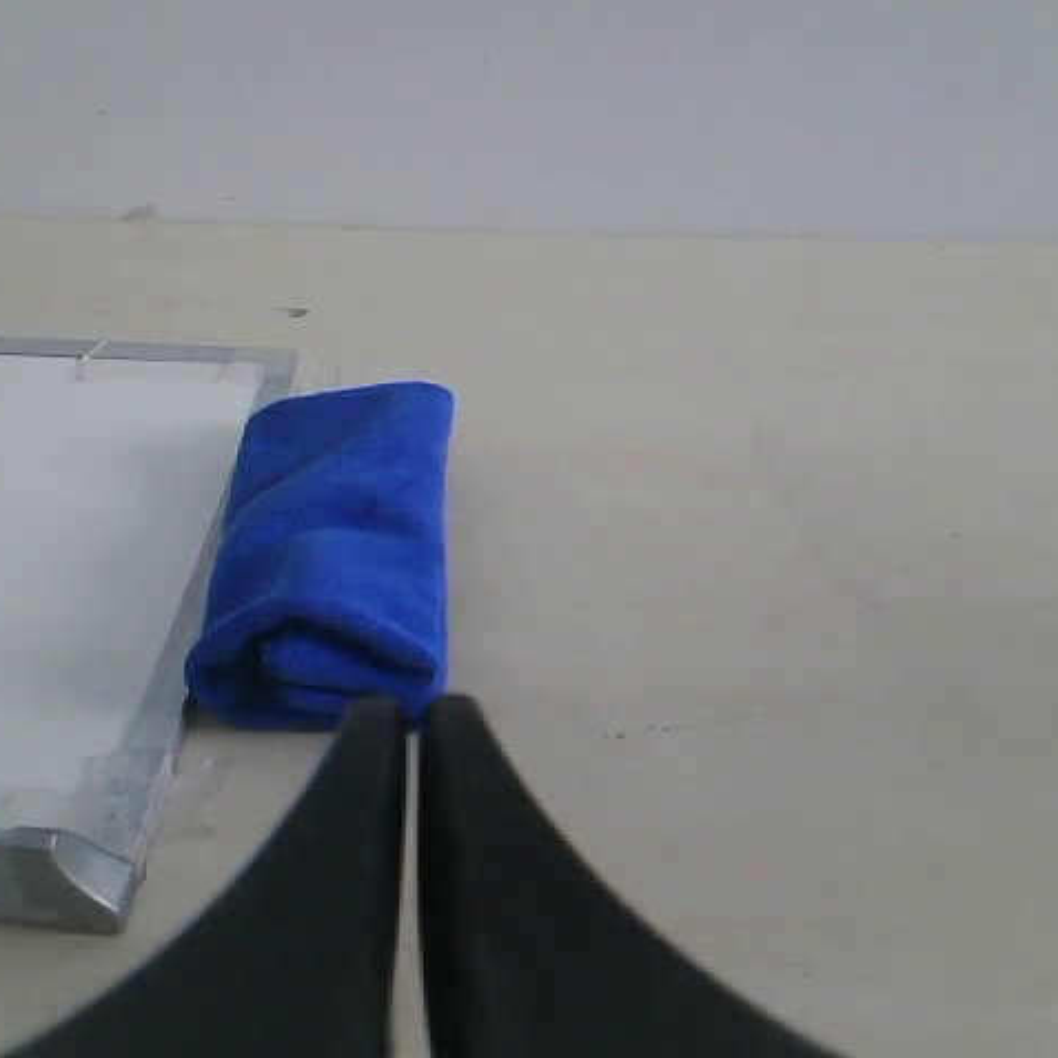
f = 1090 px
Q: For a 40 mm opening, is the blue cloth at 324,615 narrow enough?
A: No.
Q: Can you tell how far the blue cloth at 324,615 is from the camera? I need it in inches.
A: 13.0 in from the camera.
